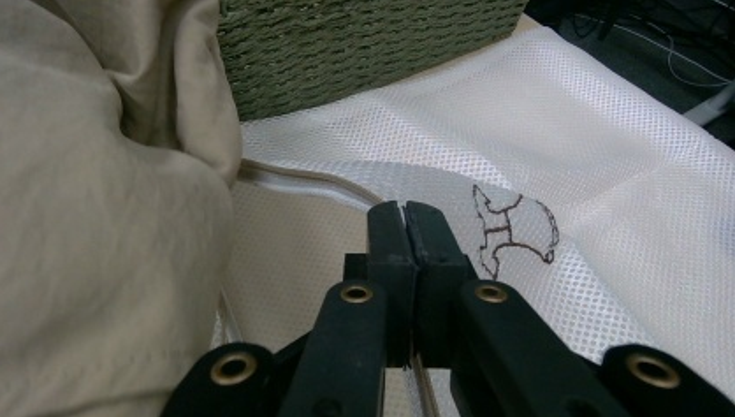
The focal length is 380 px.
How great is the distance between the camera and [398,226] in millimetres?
102

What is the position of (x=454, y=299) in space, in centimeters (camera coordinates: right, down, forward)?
(1.7, 1.8, 7.6)

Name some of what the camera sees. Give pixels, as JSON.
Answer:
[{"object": "white mesh", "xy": [611, 157]}]

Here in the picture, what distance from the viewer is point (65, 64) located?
14.2 cm

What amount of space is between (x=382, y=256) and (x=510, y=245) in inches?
6.66

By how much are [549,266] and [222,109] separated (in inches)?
8.07

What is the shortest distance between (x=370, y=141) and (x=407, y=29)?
94 mm

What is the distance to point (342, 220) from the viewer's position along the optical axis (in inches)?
9.59

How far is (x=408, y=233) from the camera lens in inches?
3.83

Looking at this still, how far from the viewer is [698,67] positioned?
1369 millimetres

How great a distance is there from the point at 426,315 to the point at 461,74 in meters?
0.32

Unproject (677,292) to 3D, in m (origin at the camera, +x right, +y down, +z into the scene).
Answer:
(0.206, 0.056, 0.251)

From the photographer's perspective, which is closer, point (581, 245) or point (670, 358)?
point (670, 358)

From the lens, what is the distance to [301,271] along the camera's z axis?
233 mm

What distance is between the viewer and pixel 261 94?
0.27 metres

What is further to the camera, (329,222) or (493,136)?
(493,136)

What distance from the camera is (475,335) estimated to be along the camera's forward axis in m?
0.07

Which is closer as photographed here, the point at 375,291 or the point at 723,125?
the point at 375,291
